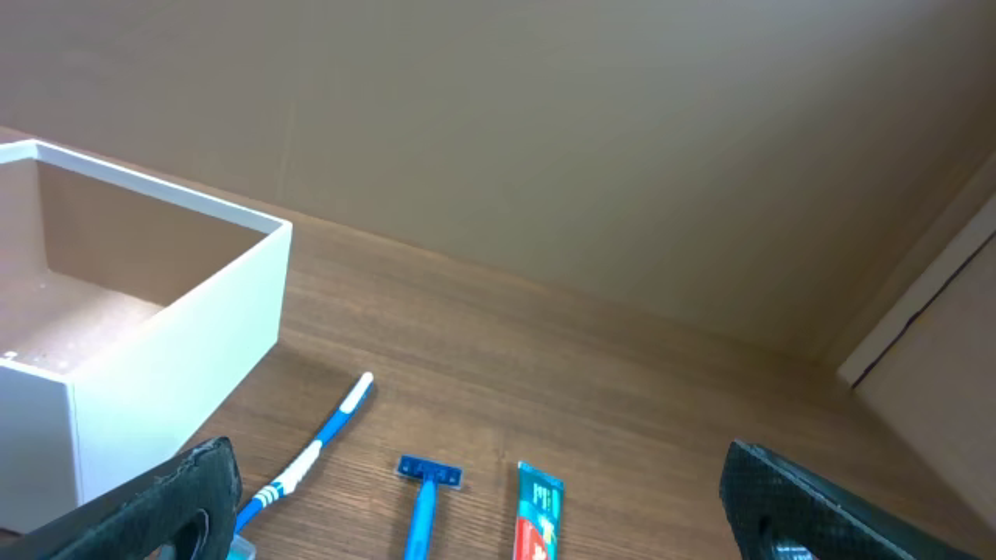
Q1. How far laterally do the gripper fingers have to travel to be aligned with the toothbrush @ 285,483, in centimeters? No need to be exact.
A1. left: 11 centimeters

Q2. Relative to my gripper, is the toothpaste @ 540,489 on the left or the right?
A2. right

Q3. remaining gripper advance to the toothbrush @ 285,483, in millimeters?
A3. around 131 millimeters

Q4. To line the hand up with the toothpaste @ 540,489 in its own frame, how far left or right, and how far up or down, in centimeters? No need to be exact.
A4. right: 3 centimeters; down: 19 centimeters

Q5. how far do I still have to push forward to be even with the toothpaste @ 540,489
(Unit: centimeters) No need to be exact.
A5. around 17 centimeters

